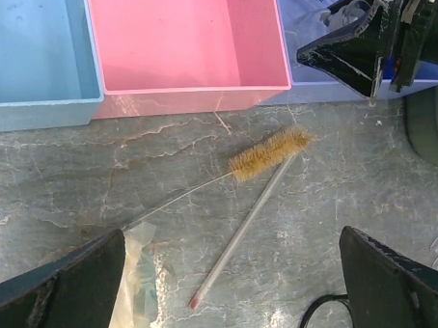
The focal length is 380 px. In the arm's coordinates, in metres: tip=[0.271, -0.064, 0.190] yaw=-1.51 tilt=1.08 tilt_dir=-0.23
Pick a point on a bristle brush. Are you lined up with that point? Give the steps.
Bristle brush: at (269, 153)
Spot straight below the gripper: (128, 239)
Error right in the image ~ 0.124 m
Error up in the image ~ 0.081 m
Image right, in the arm's axes = (cos(yaw), sin(yaw)) = (cos(-1.51), sin(-1.51)) = (0.061, -0.998)
Image up, in the arm's axes = (-sin(yaw), cos(yaw)) = (0.998, 0.061)
Move = error right * image right + error up * image up = 0.124 * (0.061, -0.998) + 0.081 * (0.998, 0.061) = (0.088, -0.119) m
Goal = tip + move = (0.271, -0.064) + (0.088, -0.119) = (0.359, -0.183) m
Length of the move = sqrt(0.088**2 + (-0.119)**2) = 0.148 m
Lined up (within 0.02 m)? 0.148 >= 0.02, so no
